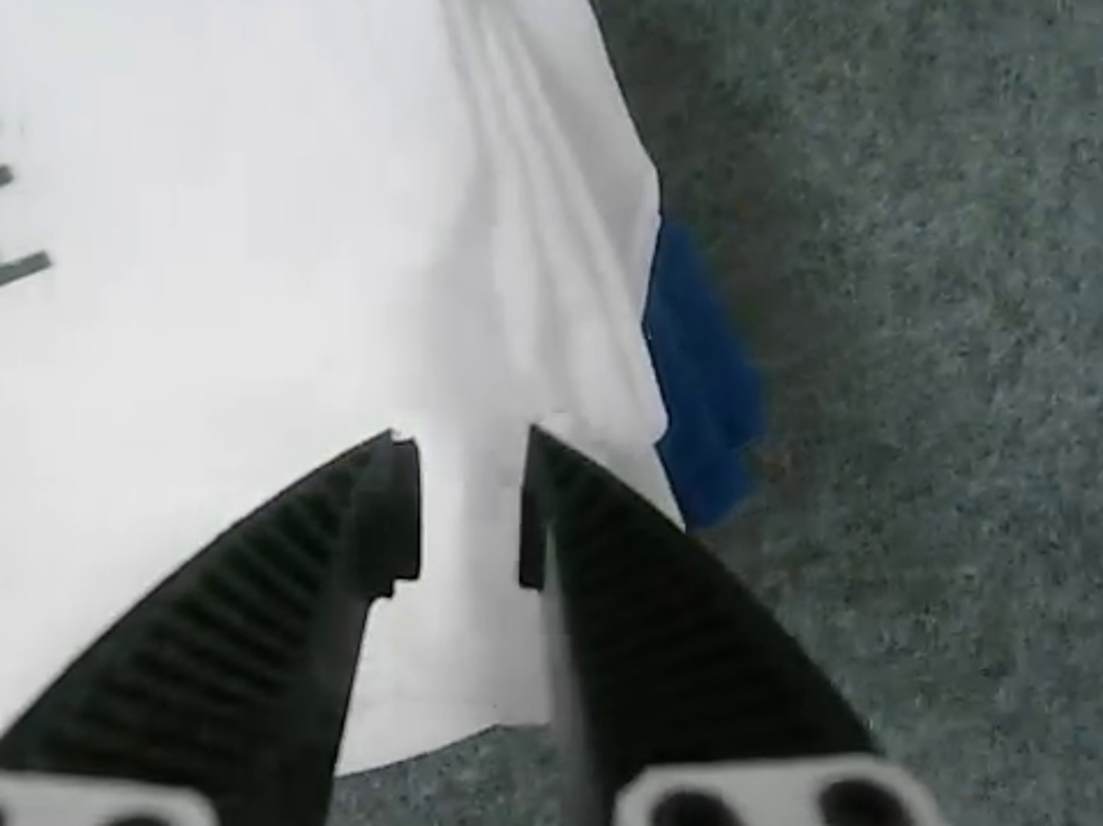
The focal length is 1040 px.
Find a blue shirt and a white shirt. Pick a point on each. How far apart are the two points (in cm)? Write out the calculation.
Blue shirt: pixel (698, 374), depth ≈ 19.8 cm
White shirt: pixel (134, 250), depth ≈ 16.9 cm
Gap across the image ≈ 9.9 cm
Depth gap = 19.8 - 16.9 = 2.9 cm
Straight-line distance = sqrt(gap across the image^2 + depth gap^2) = sqrt(9.9^2 + 2.9^2) = 10.3 cm
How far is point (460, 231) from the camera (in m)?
0.16
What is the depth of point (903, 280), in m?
0.21
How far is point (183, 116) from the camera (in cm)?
17.0
